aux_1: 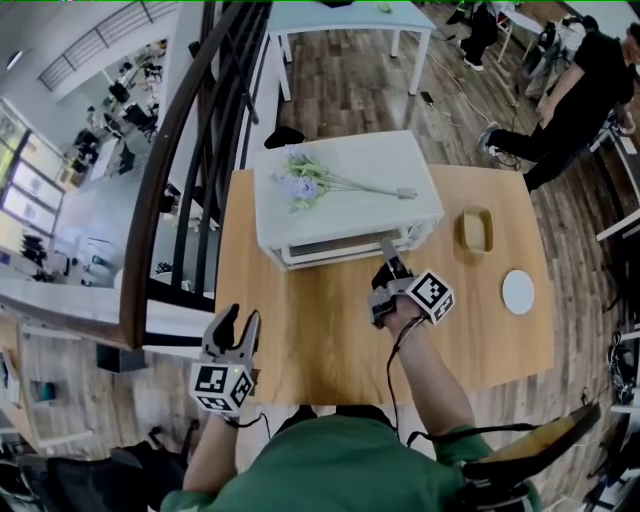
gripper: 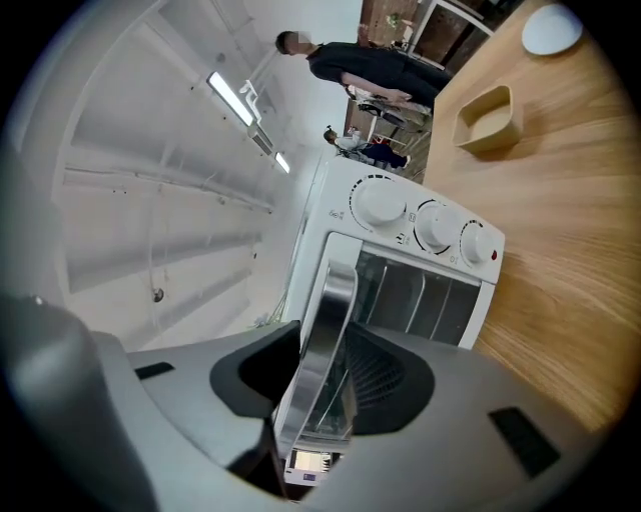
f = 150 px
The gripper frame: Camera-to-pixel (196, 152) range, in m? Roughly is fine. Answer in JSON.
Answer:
{"estimate_m": 1.8}
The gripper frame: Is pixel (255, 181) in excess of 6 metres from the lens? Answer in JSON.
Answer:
{"estimate": false}
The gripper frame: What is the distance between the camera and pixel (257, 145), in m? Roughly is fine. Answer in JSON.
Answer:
{"estimate_m": 3.3}
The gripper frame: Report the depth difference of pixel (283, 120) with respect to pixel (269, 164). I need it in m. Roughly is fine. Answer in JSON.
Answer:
{"estimate_m": -0.9}
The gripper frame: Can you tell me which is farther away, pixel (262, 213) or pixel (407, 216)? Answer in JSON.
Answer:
{"estimate": "pixel (262, 213)"}
